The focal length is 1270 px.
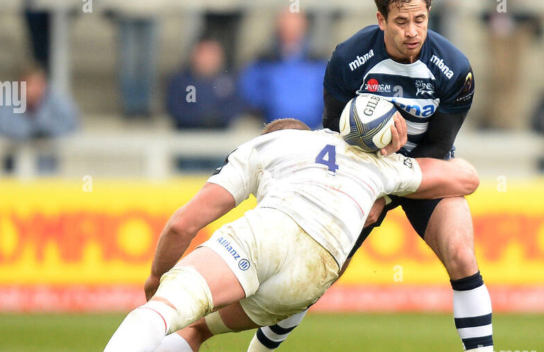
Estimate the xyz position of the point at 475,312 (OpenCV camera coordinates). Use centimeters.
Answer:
(107, 72, 666)

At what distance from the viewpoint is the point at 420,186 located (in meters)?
6.42

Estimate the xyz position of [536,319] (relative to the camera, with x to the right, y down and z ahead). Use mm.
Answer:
(2801, 1518, 13417)

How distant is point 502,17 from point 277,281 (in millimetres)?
10522

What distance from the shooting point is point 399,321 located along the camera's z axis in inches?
525

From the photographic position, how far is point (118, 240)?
47.5 ft

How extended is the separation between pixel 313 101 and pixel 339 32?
64.2 inches

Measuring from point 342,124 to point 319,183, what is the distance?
360 mm

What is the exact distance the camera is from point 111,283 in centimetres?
1446

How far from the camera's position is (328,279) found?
597 cm

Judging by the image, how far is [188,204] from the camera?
622 centimetres

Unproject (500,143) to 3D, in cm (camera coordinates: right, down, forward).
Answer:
(281, -40, 1563)

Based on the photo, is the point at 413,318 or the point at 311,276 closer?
the point at 311,276

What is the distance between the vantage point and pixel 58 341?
11.1 meters

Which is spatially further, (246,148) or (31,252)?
(31,252)

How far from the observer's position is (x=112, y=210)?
14562 mm

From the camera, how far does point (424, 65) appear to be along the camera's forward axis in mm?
6547

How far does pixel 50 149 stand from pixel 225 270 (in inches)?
384

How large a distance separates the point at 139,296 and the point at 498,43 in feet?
17.9

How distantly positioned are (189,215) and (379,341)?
5599mm

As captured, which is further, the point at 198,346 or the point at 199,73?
the point at 199,73
